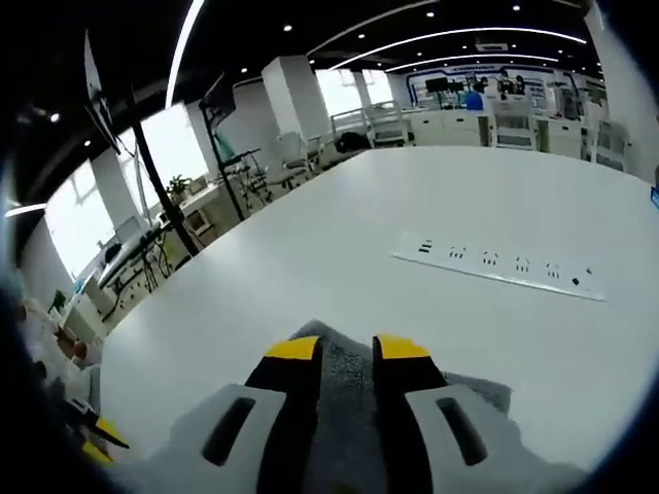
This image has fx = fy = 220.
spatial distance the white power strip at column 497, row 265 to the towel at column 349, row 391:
20.0 cm.
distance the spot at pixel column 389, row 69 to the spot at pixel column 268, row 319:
777.4 cm.
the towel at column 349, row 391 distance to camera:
14.1 cm.
